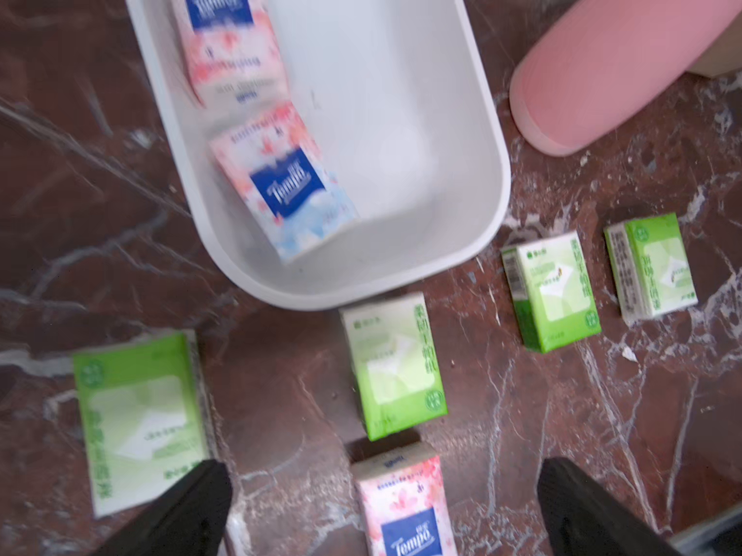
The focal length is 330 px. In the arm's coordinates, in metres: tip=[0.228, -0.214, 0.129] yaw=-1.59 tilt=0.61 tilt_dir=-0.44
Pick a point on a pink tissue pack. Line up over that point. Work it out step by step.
Pink tissue pack: pixel (399, 479)
Spot straight below the gripper: (330, 387)
Gap right in the picture ≈ 0.038 m
Gap up in the picture ≈ -0.047 m
Picture right, in the arm's axes = (cos(yaw), sin(yaw)) = (cos(-1.59), sin(-1.59)) = (-0.019, -1.000)
Picture up, in the arm's axes = (-sin(yaw), cos(yaw)) = (1.000, -0.019)
Move = gap right × picture right + gap up × picture up = 0.038 × (-0.019, -1.000) + (-0.047) × (1.000, -0.019) = (-0.048, -0.037) m
Target = tip + move = (0.228, -0.214) + (-0.048, -0.037) = (0.180, -0.251) m
Distance to move = √((-0.048)² + (-0.037)²) = 0.061 m
Lined up already (within 0.02 m)? 0.061 ≥ 0.02, so no
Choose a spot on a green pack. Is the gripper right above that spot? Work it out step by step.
Green pack: pixel (390, 337)
Spot straight below the gripper: (330, 387)
Gap right in the picture ≈ 0.031 m
Gap up in the picture ≈ 0.032 m
Picture right, in the arm's axes = (cos(yaw), sin(yaw)) = (cos(-1.59), sin(-1.59)) = (-0.019, -1.000)
Picture up, in the arm's axes = (-sin(yaw), cos(yaw)) = (1.000, -0.019)
Move = gap right × picture right + gap up × picture up = 0.031 × (-0.019, -1.000) + 0.032 × (1.000, -0.019) = (0.031, -0.032) m
Target = tip + move = (0.228, -0.214) + (0.031, -0.032) = (0.259, -0.246) m
Distance to move = √(0.031² + (-0.032)²) = 0.045 m
Lined up (within 0.02 m)? 0.045 ≥ 0.02, so no
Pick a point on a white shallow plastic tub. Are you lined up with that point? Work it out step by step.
White shallow plastic tub: pixel (390, 90)
Spot straight below the gripper: (330, 387)
Gap right in the picture ≈ 0.039 m
Gap up in the picture ≈ 0.196 m
Picture right, in the arm's axes = (cos(yaw), sin(yaw)) = (cos(-1.59), sin(-1.59)) = (-0.019, -1.000)
Picture up, in the arm's axes = (-sin(yaw), cos(yaw)) = (1.000, -0.019)
Move = gap right × picture right + gap up × picture up = 0.039 × (-0.019, -1.000) + 0.196 × (1.000, -0.019) = (0.195, -0.043) m
Target = tip + move = (0.228, -0.214) + (0.195, -0.043) = (0.423, -0.257) m
Distance to move = √(0.195² + (-0.043)²) = 0.200 m
Lined up (within 0.02 m)? 0.200 ≥ 0.02, so no
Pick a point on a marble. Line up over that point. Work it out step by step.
Marble: pixel (695, 406)
Spot straight below the gripper: (330, 387)
Gap right in the picture ≈ 0.329 m
Gap up in the picture ≈ -0.032 m
Picture right, in the arm's axes = (cos(yaw), sin(yaw)) = (cos(-1.59), sin(-1.59)) = (-0.019, -1.000)
Picture up, in the arm's axes = (-sin(yaw), cos(yaw)) = (1.000, -0.019)
Move = gap right × picture right + gap up × picture up = 0.329 × (-0.019, -1.000) + (-0.032) × (1.000, -0.019) = (-0.038, -0.328) m
Target = tip + move = (0.228, -0.214) + (-0.038, -0.328) = (0.190, -0.542) m
Distance to move = √((-0.038)² + (-0.328)²) = 0.330 m
Lined up already (within 0.02 m)? 0.330 ≥ 0.02, so no
